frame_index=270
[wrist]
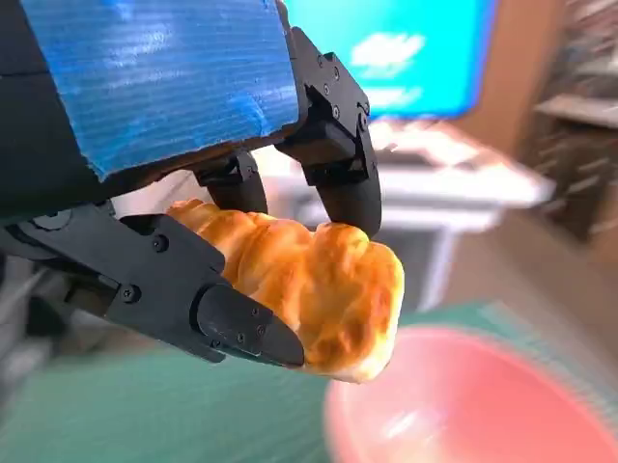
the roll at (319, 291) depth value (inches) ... 5.9
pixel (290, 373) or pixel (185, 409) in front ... pixel (185, 409)
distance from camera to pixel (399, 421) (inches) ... 12.7
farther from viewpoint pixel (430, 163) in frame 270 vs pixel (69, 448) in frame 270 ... pixel (430, 163) in frame 270
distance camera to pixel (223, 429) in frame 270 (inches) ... 13.4
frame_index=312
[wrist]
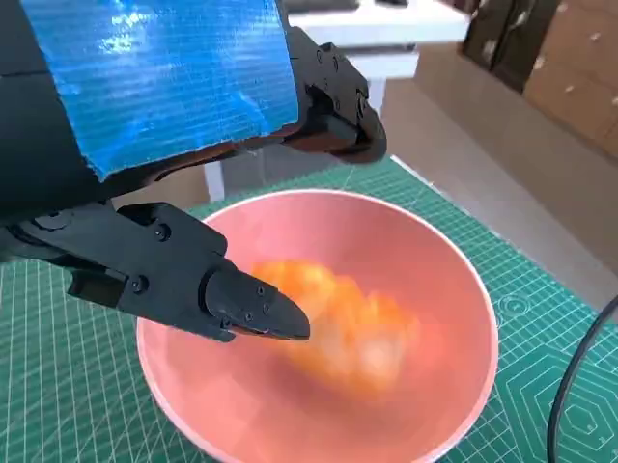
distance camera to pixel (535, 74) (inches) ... 91.3
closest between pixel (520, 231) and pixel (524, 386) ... pixel (524, 386)
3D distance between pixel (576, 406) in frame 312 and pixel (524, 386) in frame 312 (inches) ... 1.3
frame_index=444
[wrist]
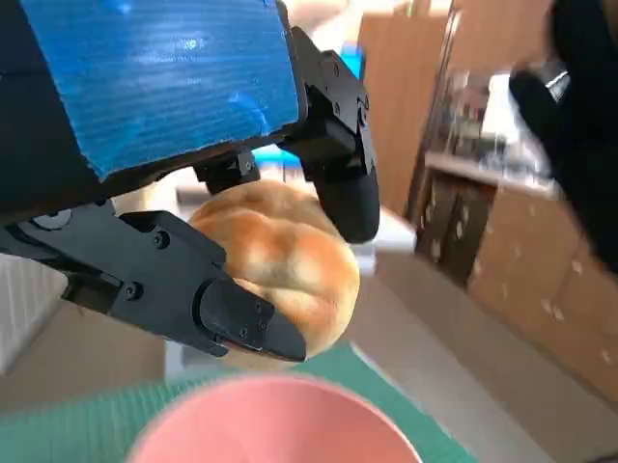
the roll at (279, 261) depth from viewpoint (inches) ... 5.4
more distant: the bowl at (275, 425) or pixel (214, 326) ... bowl at (275, 425)
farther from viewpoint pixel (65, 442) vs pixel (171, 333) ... pixel (65, 442)
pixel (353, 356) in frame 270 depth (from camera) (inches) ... 5.6
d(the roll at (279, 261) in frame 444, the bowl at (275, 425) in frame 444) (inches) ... 9.4
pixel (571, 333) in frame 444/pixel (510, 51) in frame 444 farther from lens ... pixel (510, 51) in frame 444
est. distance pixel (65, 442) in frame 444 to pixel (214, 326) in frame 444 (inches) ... 14.0
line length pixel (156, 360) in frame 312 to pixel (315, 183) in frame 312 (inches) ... 12.6
